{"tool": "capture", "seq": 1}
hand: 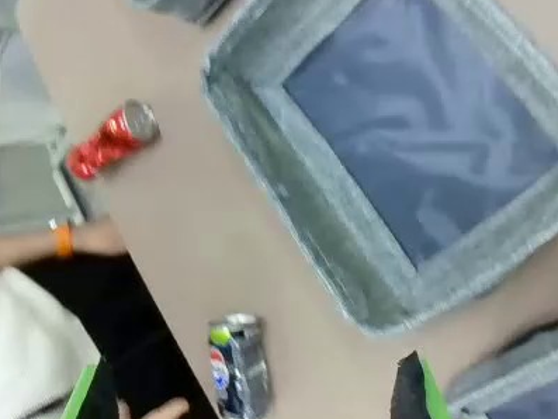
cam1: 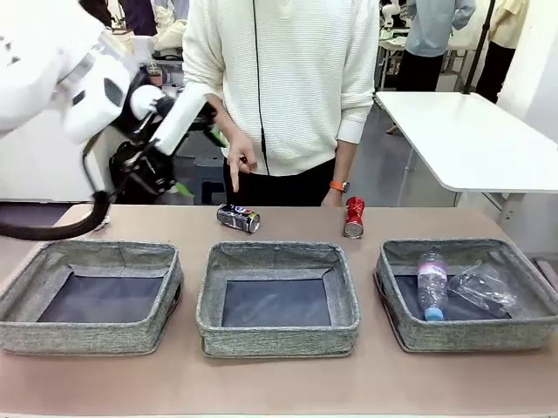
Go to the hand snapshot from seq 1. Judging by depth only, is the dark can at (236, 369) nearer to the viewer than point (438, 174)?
No
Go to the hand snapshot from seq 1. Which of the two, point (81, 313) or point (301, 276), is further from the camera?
Point (81, 313)
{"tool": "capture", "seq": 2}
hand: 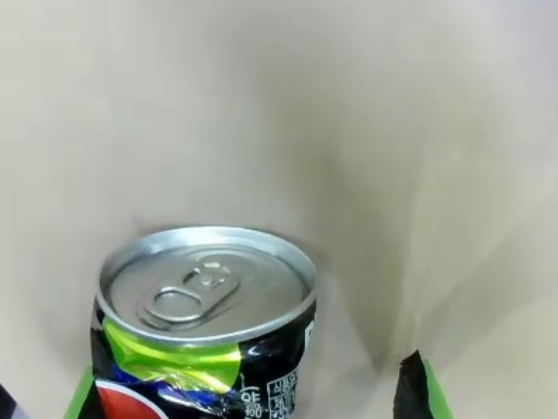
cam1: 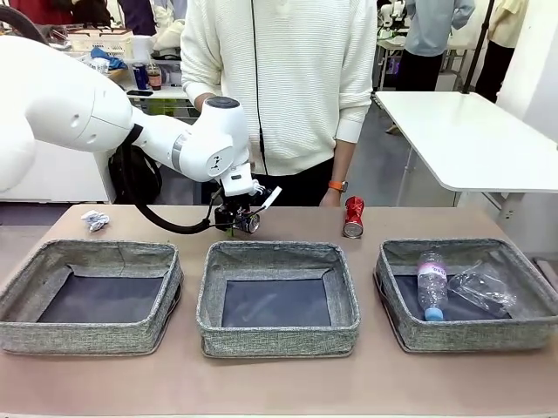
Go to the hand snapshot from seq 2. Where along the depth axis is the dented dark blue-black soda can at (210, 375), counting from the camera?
Roughly 10.6 cm
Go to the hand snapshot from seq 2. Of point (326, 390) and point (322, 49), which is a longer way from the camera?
Point (326, 390)
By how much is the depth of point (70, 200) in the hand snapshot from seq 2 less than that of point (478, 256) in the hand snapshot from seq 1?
24.0 cm
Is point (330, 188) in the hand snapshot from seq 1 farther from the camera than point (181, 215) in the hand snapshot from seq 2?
Yes
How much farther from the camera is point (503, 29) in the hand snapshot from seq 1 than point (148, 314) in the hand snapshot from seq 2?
19.1 cm
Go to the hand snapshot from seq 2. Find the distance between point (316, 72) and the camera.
Roughly 11.8 cm
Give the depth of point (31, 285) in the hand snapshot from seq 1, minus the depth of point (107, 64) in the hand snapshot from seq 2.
48.7 cm
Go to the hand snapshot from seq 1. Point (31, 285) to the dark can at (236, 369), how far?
Roughly 31.0 cm
